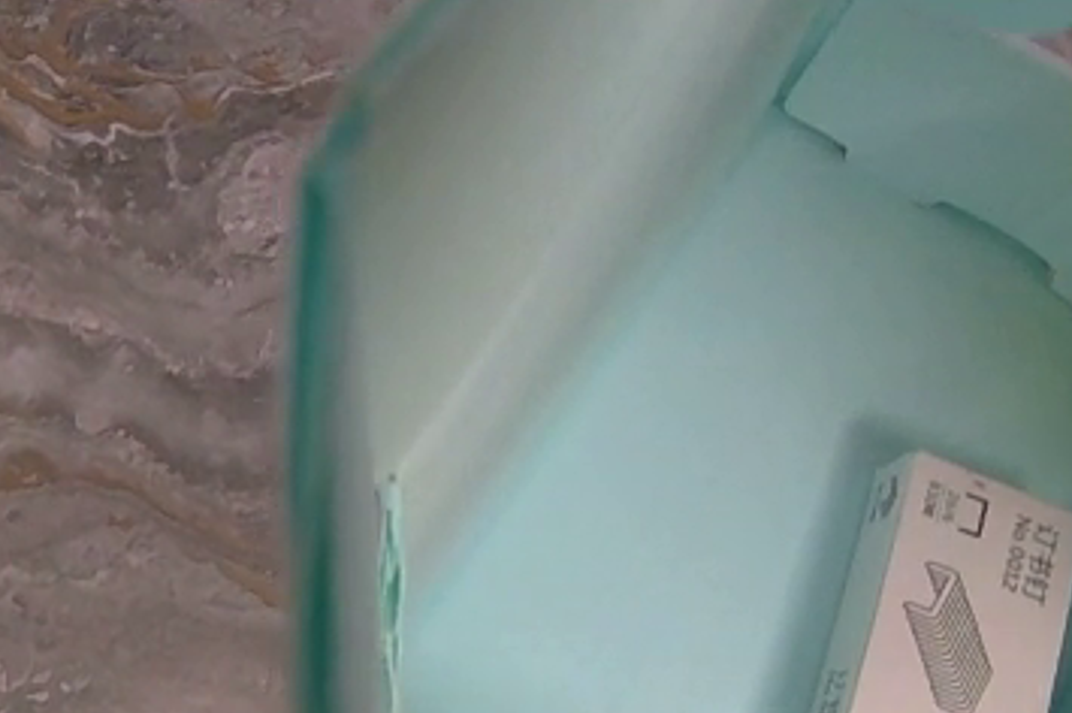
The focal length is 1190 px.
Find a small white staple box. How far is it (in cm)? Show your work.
Position in the image: (937, 681)
Edge pixels: (841, 612), (1056, 670)
Size in the image = √((1056 − 841)² + (670 − 612)²) = 223 px
Actual size ≈ 3.4 cm
Distance = focal length × actual size / size in the image = 1190 × 3.4 / 223 = 18.1 cm
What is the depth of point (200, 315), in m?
0.218
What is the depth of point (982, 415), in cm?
21.1
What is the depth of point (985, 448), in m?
0.209
